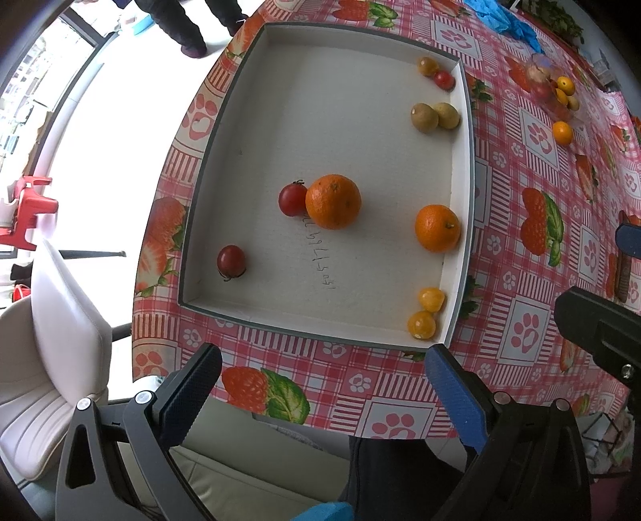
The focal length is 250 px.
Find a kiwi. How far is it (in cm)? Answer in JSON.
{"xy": [424, 116], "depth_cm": 17.1}
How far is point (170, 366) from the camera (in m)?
0.206
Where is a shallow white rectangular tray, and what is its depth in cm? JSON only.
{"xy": [319, 100], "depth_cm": 19.2}
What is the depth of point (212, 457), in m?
0.437
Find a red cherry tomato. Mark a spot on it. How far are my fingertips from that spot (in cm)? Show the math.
Where the fingertips would meet: pixel (322, 338), depth ≈ 13.1 cm
Red cherry tomato: pixel (292, 196), depth ≈ 17.6 cm
Ahead = object depth − fingertip depth = 17.6 − 13.1 = 4.5 cm
Right of the fingertips ≈ -2.2 cm
Down from the fingertips ≈ -9.2 cm
Total distance = √(ahead² + right² + down²) = √(4.5² + (-2.2)² + (-9.2)²) = 10.5 cm
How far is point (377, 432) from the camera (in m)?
0.204
